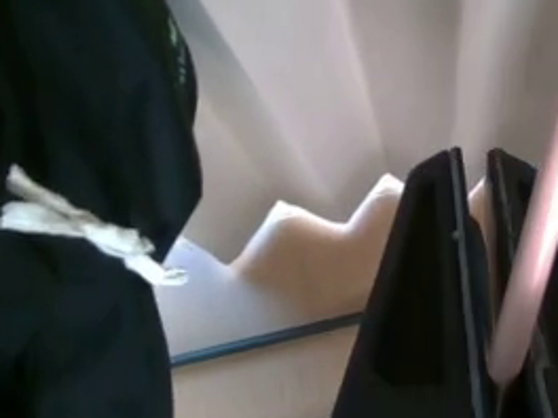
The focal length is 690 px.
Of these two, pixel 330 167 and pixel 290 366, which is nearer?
pixel 330 167

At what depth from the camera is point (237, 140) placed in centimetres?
75.1

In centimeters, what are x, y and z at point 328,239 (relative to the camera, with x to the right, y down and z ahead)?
(8.4, 5.0, 115.2)

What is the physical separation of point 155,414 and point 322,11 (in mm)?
338

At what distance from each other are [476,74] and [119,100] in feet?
1.451

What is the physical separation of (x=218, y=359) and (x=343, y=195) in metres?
0.344

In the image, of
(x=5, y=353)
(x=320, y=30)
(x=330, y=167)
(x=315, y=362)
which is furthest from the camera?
(x=315, y=362)

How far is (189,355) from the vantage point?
113.2 centimetres

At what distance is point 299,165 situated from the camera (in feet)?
2.744

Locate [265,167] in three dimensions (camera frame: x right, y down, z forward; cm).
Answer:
(-1.4, -5.0, 85.2)

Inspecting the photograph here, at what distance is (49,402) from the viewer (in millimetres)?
332

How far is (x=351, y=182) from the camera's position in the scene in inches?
38.47

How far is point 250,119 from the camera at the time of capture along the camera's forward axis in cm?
69.8

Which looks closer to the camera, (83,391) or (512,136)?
(83,391)

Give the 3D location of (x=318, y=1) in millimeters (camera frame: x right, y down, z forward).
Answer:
(32, -167, 558)

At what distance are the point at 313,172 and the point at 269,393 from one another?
40.5 centimetres

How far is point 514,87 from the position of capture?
0.786 meters

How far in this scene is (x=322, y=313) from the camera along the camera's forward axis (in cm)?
111.4

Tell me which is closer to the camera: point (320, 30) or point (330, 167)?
point (320, 30)

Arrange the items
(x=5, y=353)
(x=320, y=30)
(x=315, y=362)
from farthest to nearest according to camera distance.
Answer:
(x=315, y=362) > (x=320, y=30) > (x=5, y=353)

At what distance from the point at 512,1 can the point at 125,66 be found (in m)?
0.375

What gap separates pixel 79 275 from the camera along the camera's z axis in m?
0.343

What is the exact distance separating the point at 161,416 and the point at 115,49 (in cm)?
21.3
